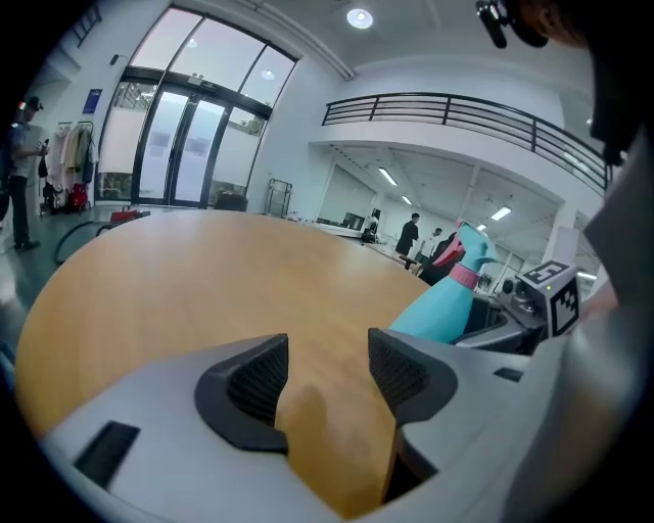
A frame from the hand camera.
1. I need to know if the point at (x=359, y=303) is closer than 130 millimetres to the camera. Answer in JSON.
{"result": false}
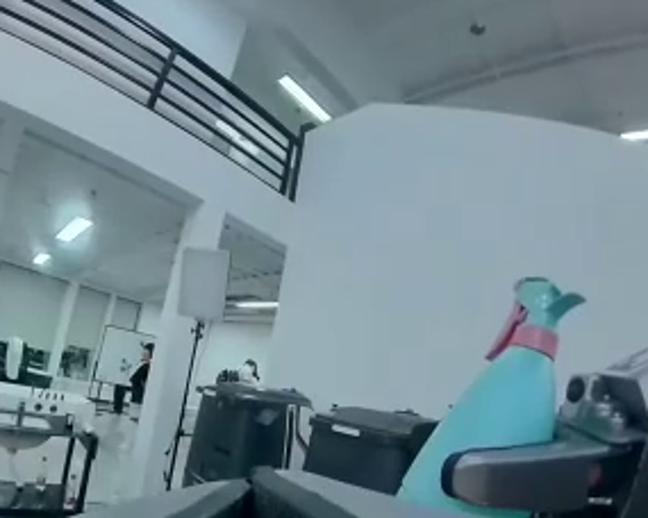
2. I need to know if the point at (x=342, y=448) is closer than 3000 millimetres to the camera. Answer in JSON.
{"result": true}
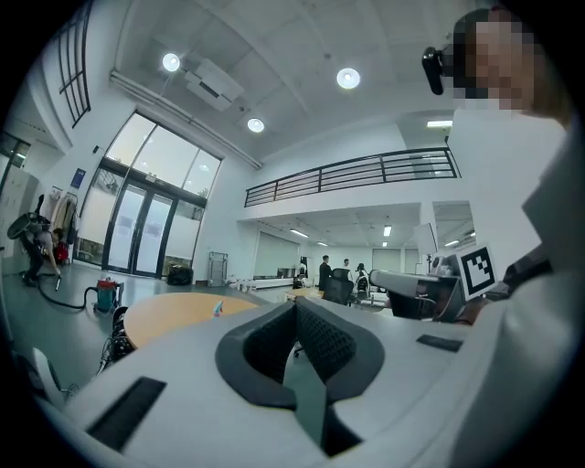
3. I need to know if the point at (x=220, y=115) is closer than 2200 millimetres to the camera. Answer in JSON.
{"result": false}
